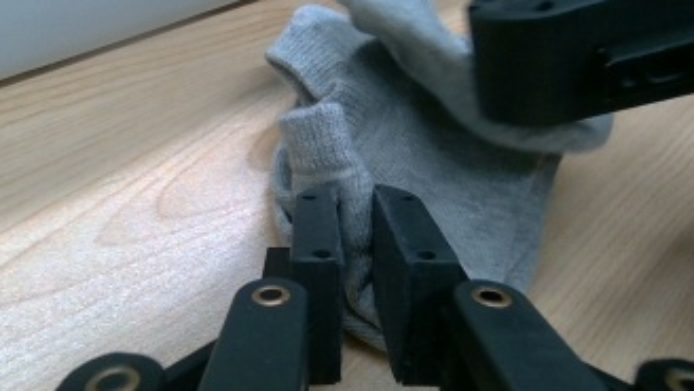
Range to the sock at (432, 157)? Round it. About 11 centimeters.
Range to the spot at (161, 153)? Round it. About 12 centimeters.
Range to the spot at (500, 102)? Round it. About 8 centimeters.
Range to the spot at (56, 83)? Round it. About 13 centimeters.
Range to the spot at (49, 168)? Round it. About 11 centimeters.
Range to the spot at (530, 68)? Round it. About 8 centimeters.
